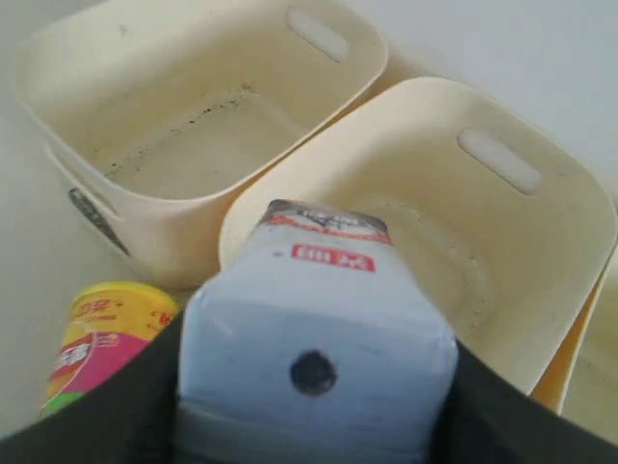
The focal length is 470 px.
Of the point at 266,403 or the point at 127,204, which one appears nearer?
the point at 266,403

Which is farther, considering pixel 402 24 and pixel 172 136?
pixel 172 136

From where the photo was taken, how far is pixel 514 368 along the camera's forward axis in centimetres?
25.6

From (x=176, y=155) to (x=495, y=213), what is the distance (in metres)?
0.296

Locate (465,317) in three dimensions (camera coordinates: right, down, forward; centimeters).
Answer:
(13.3, 8.9, 40.1)

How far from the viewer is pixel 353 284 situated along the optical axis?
8.1cm

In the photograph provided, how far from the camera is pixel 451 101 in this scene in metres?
0.368

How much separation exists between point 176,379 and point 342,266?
0.035 m

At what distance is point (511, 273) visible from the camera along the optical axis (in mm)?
395

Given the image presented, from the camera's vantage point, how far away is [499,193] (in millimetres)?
394

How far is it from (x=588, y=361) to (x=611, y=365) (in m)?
0.018

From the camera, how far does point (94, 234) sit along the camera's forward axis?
1.308 ft

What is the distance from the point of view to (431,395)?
0.241 feet

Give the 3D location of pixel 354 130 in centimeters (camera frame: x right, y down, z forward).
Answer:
(3.4, -5.7, 33.6)

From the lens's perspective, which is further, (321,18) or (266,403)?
(321,18)

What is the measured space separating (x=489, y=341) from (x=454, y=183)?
135 mm

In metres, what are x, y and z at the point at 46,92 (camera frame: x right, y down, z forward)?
(-0.195, -0.089, 0.360)

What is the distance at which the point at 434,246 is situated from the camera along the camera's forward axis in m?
0.440

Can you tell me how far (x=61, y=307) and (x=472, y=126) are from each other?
34.8 cm

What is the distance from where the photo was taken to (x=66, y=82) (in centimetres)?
36.8

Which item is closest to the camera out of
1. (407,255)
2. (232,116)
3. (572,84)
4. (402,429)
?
(402,429)

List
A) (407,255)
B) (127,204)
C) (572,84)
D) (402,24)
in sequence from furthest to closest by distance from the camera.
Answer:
(407,255), (402,24), (572,84), (127,204)

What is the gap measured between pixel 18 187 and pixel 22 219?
0.115 ft
